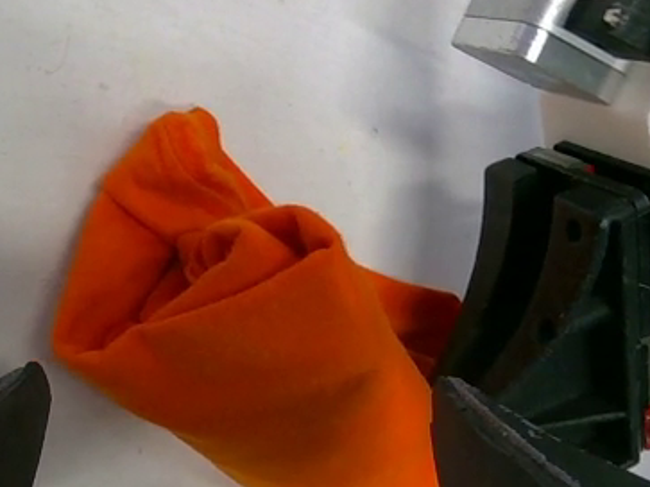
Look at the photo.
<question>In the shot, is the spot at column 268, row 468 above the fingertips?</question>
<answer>No.</answer>
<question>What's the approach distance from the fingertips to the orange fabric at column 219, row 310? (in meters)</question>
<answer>Roughly 0.02 m ahead of the tips.</answer>
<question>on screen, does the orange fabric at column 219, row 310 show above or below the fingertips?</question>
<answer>In the image, the orange fabric at column 219, row 310 is above the fingertips.</answer>
